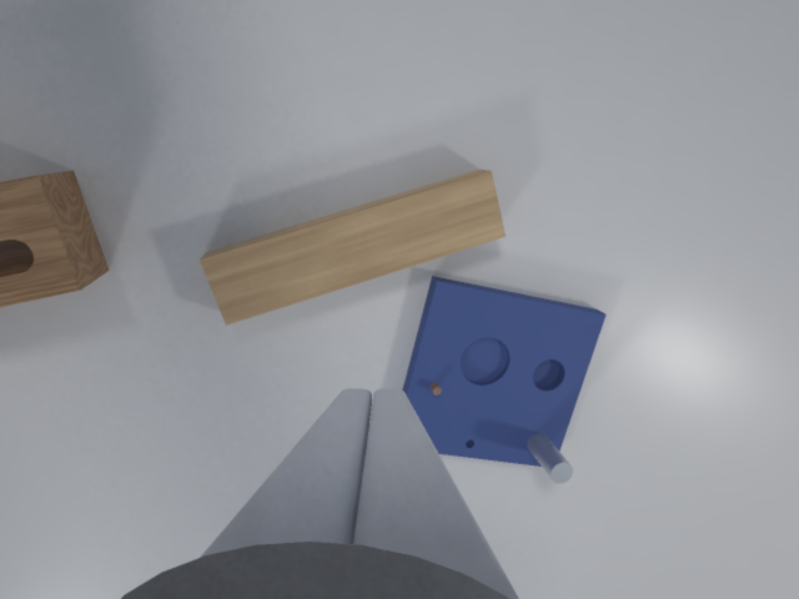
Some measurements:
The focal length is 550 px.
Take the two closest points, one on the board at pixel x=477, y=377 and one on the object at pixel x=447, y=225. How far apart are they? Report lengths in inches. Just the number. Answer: 0.5
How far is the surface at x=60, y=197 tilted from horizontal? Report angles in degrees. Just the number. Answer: 90
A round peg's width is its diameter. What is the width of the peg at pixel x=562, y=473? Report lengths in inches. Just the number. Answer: 0.5
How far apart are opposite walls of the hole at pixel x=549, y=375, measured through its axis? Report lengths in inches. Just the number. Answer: 0.7
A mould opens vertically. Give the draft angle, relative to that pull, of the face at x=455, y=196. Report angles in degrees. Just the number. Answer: 90
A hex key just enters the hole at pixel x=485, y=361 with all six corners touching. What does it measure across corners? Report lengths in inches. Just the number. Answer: 1.1
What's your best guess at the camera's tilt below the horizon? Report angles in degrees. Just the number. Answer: 71
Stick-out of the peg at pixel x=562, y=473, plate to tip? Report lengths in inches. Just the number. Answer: 1.2
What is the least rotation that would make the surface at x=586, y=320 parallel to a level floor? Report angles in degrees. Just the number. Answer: 0
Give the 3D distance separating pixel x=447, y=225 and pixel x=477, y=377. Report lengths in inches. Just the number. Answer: 3.6
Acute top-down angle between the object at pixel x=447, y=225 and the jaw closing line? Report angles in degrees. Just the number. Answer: 15
